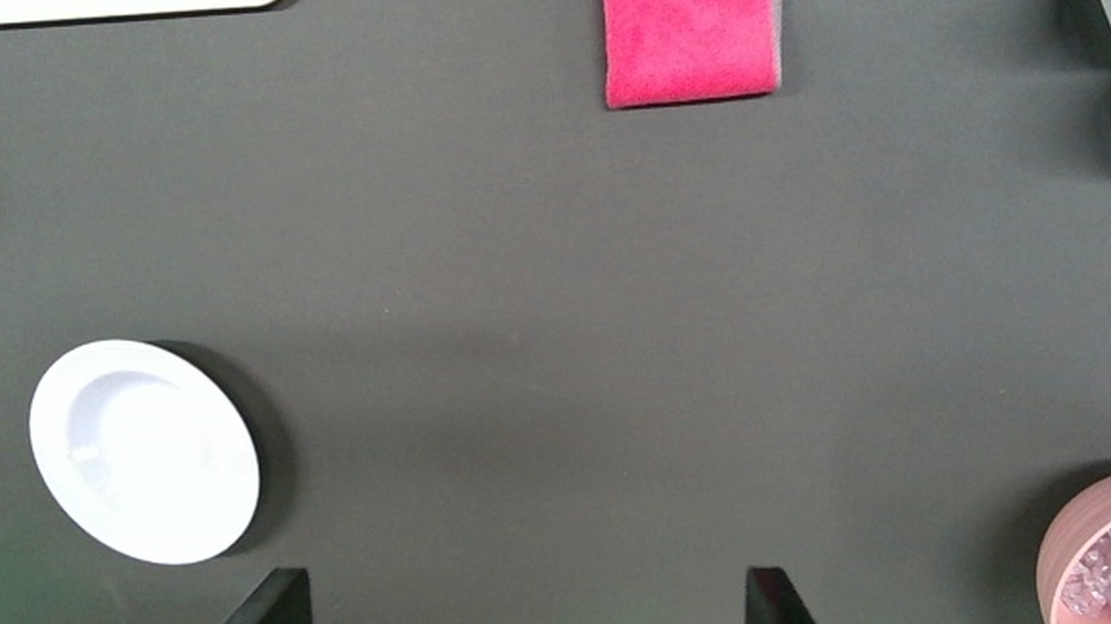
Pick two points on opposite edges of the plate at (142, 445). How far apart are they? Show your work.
Physical size ≈ 22.0 cm
Opposite edges: (56, 365), (234, 542)
Apparent size = √((234 − 56)² + (542 − 365)²) = 251 px
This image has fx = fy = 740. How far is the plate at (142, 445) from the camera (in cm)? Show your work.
Distance from the camera = focal length × physical size / apparent size = 740 × 22.0 / 251 = 64.9 cm
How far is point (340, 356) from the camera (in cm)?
63.4
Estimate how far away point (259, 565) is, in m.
0.713
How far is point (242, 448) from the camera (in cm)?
64.1
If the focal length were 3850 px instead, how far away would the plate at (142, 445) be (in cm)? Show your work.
Distance from the camera = focal length × physical size / apparent size = 3850 × 22.0 / 251 = 337.5 cm
